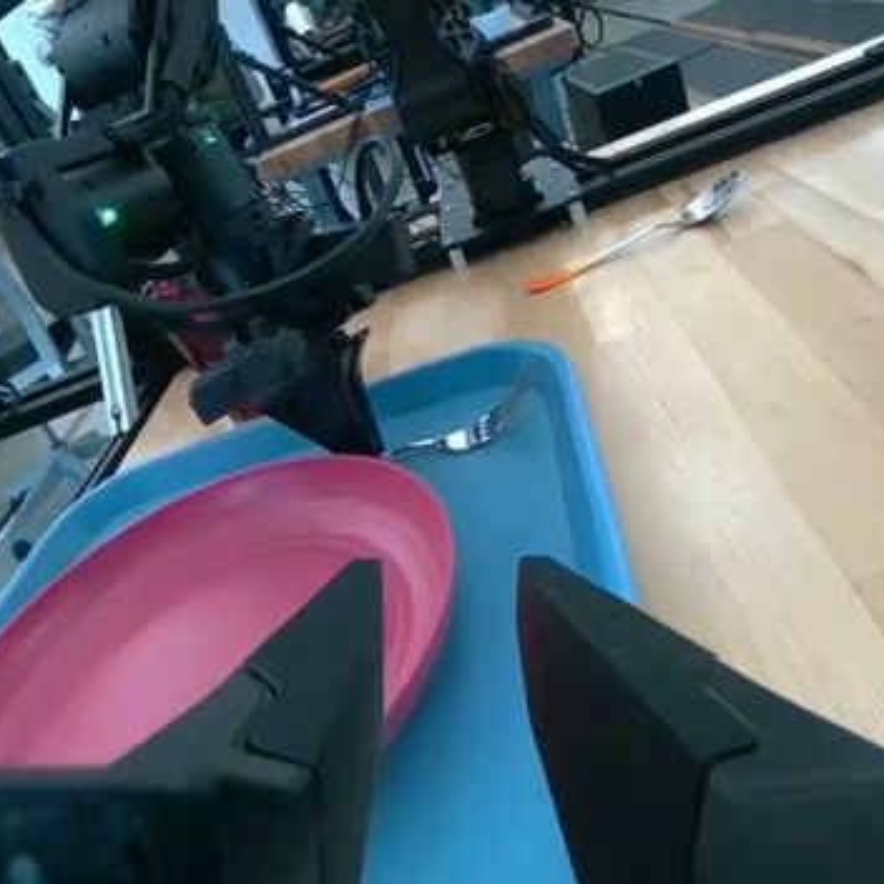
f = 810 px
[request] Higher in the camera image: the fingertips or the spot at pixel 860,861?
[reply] The fingertips
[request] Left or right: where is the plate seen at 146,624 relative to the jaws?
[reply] Left
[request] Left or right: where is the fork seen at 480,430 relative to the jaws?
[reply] Right
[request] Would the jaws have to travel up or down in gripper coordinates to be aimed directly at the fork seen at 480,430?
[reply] Down
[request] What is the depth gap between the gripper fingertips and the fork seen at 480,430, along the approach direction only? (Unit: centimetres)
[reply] ~33.7 centimeters
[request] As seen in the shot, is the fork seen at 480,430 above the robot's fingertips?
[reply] Yep
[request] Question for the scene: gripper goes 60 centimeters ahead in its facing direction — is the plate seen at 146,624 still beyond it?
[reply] Nope
